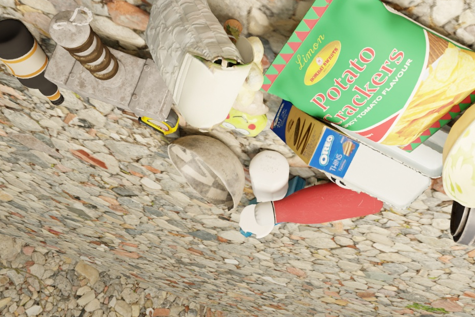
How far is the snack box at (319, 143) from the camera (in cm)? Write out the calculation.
Edges: (273, 119), (350, 164)
True size parallel to the image plane: about 12.6 cm
Size in the image = sqrt((350 - 273)^2 + (164 - 119)^2) = 89 px
Focal length: about 470 px
Distance from the camera = focal length * true size / size in the image = 470 * 12.6 / 89 = 66.5 cm
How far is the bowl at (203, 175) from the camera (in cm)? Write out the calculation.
Edges: (173, 140), (237, 205)
True size parallel to the image plane: about 17.8 cm
Size in the image = sqrt((237 - 173)^2 + (205 - 140)^2) = 91 px
Distance from the camera = focal length * true size / size in the image = 470 * 17.8 / 91 = 91.9 cm
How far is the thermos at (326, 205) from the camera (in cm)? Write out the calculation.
Edges: (274, 219), (382, 201)
True size parallel to the image plane: about 20.4 cm
Size in the image = sqrt((382 - 274)^2 + (219 - 201)^2) = 109 px
Distance from the camera = focal length * true size / size in the image = 470 * 20.4 / 109 = 88.0 cm
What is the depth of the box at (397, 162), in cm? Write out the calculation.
Edges: (346, 173), (441, 173)
True size parallel to the image plane: about 15.0 cm
Size in the image = 441 - 346 = 95 px
Distance from the camera = focal length * true size / size in the image = 470 * 15.0 / 95 = 74.2 cm
